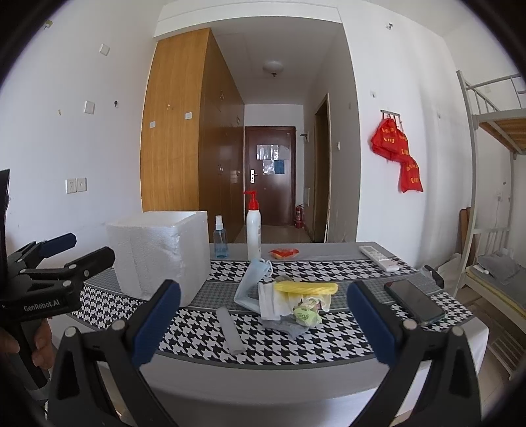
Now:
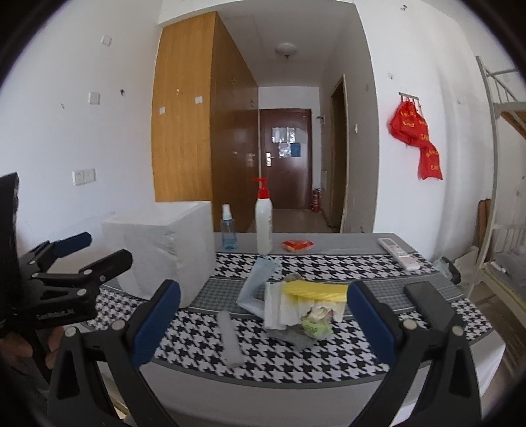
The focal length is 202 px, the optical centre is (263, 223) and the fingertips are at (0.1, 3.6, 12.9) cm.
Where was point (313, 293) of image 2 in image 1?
[302, 288]
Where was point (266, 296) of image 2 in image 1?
[260, 294]
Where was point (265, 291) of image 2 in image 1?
[259, 290]
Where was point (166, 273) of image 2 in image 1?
[169, 272]
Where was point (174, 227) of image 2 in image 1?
[179, 230]
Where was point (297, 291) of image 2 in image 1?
[287, 288]
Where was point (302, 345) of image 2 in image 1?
[296, 333]
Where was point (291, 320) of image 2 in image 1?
[284, 312]
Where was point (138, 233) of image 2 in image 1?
[145, 235]
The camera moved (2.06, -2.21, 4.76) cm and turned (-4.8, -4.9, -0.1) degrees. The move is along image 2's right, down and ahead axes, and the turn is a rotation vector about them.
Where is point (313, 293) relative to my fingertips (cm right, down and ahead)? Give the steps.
Same point in image 1: (302, 288)
Lens distortion: small
With the camera's turn undone = (302, 288) rotated by (4.8, 4.9, 0.1) degrees = (319, 271)
Shift in y = 271 − 293 = -22 px
Pixels from centre = 271 − 223 = 48 px
Depth = (focal length × move down − pixels from centre × move ahead) ÷ shift = (202 × (-2.21) − 48 × 4.76) ÷ (-22) = (-446.42 − 228.48) ÷ (-22) = -674.9 ÷ (-22) = 30.7 cm
Right of the camera ≈ 8.2 cm
Down from the camera ≈ 11.3 cm
Offset = (right, down, depth) − fingertips = (8.2, 11.3, 30.7) − (0.1, 3.6, 12.9) = (8.1, 7.7, 17.8) cm
Between the fingers? no
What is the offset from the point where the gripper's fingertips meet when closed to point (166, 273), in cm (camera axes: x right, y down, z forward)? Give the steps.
Same point in image 1: (169, 272)
Lens distortion: significant, but it mostly cancels in the depth
With the camera's turn undone = (169, 272) rotated by (4.8, 4.9, 0.1) degrees = (191, 253)
Shift in x = 191 − 166 = 25 px
Pixels from centre = 191 − 263 = -72 px
Depth = (focal length × move right − pixels from centre × move ahead) ÷ shift = (202 × 2.06 − (-72) × 4.76) ÷ 25 = (416.12 − (-342.72)) ÷ 25 = 758.84 ÷ 25 = 30.4 cm
Right of the camera ≈ -16.3 cm
Down from the camera ≈ 8.3 cm
Offset = (right, down, depth) − fingertips = (-16.3, 8.3, 30.4) − (0.1, 3.6, 12.9) = (-16.4, 4.7, 17.5) cm
Between the fingers? no
